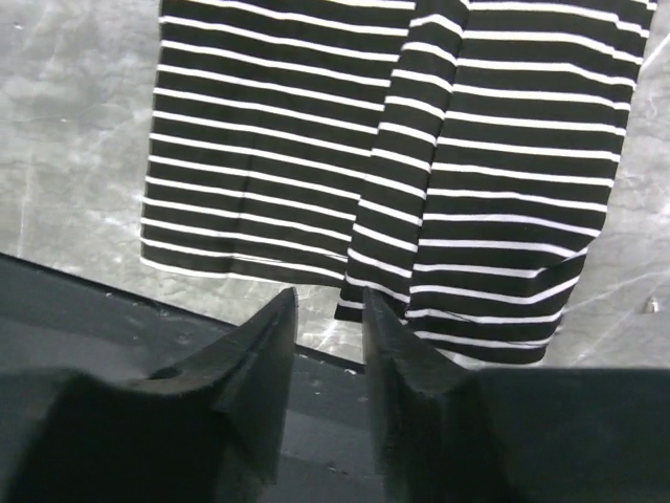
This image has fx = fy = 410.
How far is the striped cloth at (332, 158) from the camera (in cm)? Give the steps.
Physical span ≈ 20.4 cm
Opposite edges: (151, 142), (612, 184)
Span in the image = √((612 - 151)² + (184 - 142)²) = 463 px
Depth = focal length × physical span / span in the image = 410 × 20.4 / 463 = 18.1 cm
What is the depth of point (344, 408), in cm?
22.3
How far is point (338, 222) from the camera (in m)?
0.196
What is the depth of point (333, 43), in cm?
17.6
